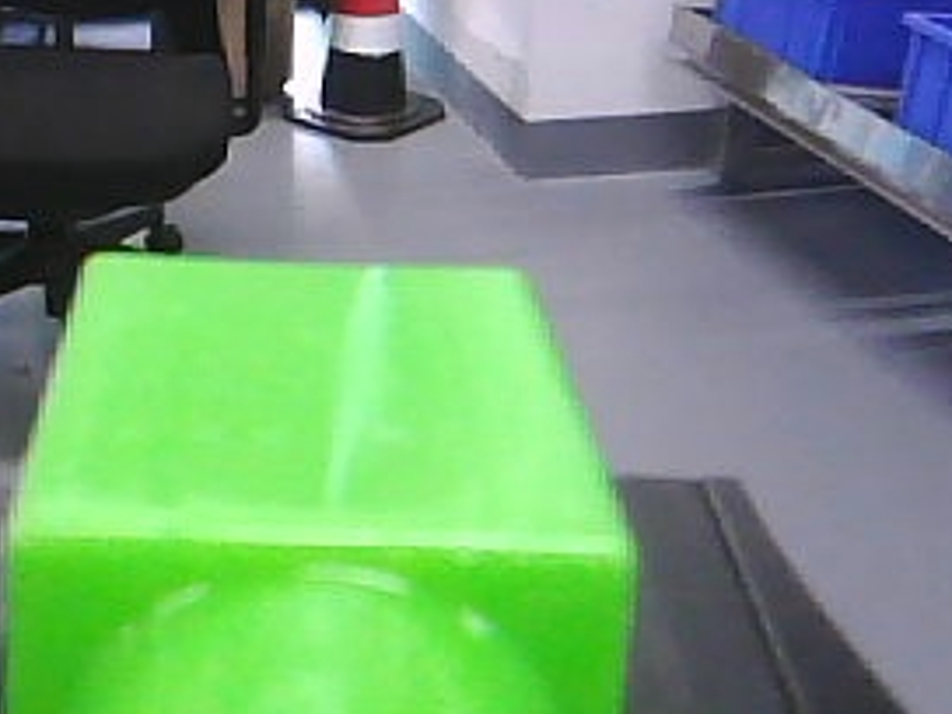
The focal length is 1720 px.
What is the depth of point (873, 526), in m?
2.014
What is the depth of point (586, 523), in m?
0.086
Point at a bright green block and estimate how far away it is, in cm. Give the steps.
Pixel: (313, 498)
Endpoints: (4, 636), (631, 641)
Apparent size = √((631 − 4)² + (641 − 636)²) = 627 px
True size ≈ 3.1 cm
Depth = focal length × true size / apparent size = 1720 × 3.1 / 627 = 8.5 cm
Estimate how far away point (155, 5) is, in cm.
243.1
